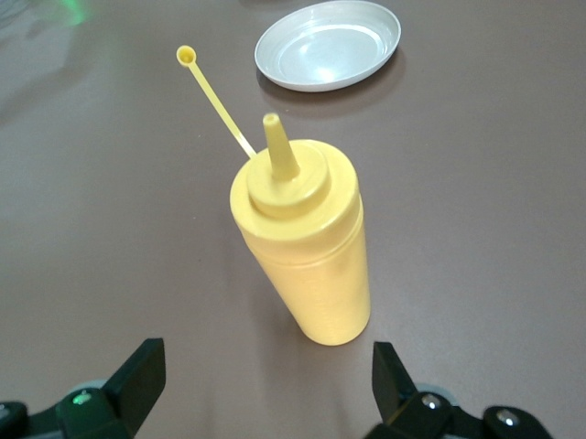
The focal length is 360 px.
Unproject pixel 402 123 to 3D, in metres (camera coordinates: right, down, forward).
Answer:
(0.120, -0.110, 0.397)

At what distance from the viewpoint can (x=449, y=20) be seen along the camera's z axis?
1.601 ft

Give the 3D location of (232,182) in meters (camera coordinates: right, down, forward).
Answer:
(-0.071, -0.043, 0.401)

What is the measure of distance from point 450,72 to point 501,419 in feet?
1.41

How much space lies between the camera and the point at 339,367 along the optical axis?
27.0cm

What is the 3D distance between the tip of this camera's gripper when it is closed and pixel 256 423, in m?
0.13

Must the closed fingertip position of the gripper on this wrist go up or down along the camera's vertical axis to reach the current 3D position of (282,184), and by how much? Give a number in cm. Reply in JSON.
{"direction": "up", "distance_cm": 7.5}

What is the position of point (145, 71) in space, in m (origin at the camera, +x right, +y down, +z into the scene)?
(-0.247, -0.246, 0.579)

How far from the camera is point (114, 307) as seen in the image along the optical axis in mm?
341

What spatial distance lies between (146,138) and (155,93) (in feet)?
0.33

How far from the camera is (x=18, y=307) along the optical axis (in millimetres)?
365

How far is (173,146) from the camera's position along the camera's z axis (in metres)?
0.46

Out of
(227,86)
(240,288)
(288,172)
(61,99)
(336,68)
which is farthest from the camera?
(61,99)

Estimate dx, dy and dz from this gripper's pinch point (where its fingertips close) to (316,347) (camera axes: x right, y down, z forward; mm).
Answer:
(28, 41, 118)

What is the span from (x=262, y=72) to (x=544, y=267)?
383 millimetres

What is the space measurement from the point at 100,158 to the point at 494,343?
0.50 metres

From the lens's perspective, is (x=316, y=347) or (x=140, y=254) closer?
(x=316, y=347)

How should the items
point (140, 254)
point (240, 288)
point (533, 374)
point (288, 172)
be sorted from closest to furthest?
point (288, 172) → point (533, 374) → point (240, 288) → point (140, 254)

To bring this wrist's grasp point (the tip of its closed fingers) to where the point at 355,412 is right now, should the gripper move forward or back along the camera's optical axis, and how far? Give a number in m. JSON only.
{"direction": "forward", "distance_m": 0.087}

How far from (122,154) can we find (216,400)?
347mm

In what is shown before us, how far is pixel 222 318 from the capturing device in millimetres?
312

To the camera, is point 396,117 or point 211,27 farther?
point 211,27

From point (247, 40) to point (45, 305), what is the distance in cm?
46.6

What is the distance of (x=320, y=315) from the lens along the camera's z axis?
0.719 feet

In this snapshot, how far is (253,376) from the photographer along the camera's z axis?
0.918ft

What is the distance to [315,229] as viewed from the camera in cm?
14.8

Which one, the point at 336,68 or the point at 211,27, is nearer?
the point at 336,68
